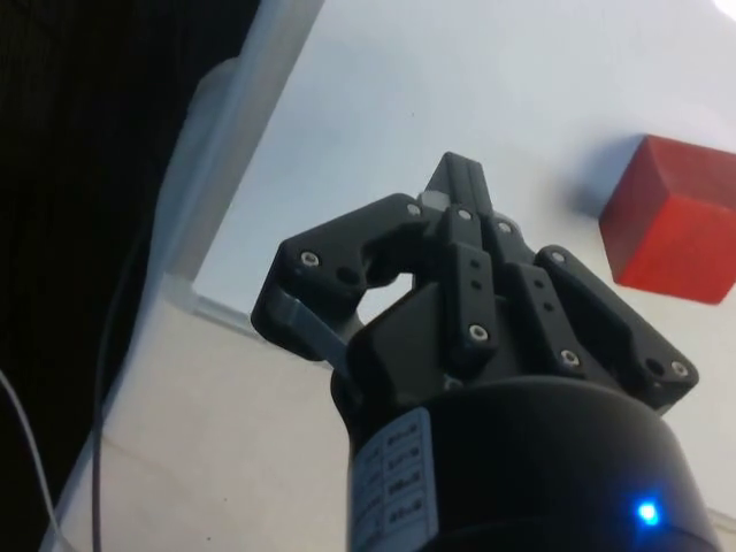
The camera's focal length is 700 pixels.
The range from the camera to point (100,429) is 54 centimeters.
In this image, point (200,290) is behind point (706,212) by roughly 14 centimeters.
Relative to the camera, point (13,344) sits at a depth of 160 centimeters.
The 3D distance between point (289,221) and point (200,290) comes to 8 centimeters.
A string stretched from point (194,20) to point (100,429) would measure 75 centimeters.
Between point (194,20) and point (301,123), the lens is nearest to point (301,123).
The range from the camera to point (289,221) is 38 centimeters.
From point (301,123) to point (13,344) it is 149 centimeters.
